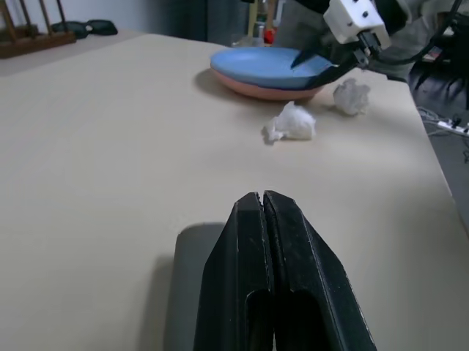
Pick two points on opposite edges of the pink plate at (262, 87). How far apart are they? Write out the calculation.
True span ≈ 13.8 cm
Edge pixels: (221, 81), (313, 96)
Span in the image = √((313 − 221)² + (96 − 81)²) = 93 px
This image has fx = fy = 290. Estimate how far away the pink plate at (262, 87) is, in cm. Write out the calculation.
Distance from the camera = focal length × true span ÷ span in the image = 290 × 13.8 ÷ 93 = 43.0 cm
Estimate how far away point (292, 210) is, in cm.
7.8
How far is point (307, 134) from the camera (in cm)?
33.6
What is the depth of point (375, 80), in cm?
57.4
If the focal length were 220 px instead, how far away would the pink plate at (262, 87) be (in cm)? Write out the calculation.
Distance from the camera = focal length × true span ÷ span in the image = 220 × 13.8 ÷ 93 = 32.6 cm
